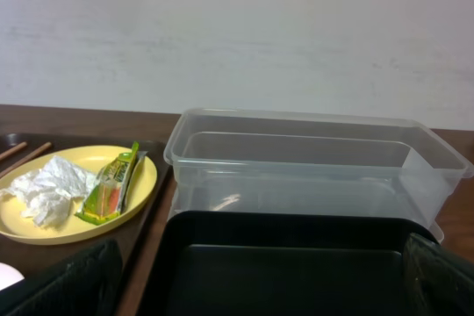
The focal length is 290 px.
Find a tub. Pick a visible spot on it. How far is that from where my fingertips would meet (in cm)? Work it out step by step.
Where the fingertips would meet: at (255, 261), depth ≈ 9.5 cm
Tub: at (311, 167), depth ≈ 27.8 cm
Forward = object depth - fingertip depth = 27.8 - 9.5 = 18.3 cm
Right of the fingertips ≈ 5.4 cm
Down from the fingertips ≈ -2.5 cm
Distance = sqrt(forward^2 + right^2 + down^2) = sqrt(18.3^2 + 5.4^2 + (-2.5)^2) = 19.2 cm
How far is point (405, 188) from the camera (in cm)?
29.1
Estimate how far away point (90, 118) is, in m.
0.550
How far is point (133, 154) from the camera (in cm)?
38.2
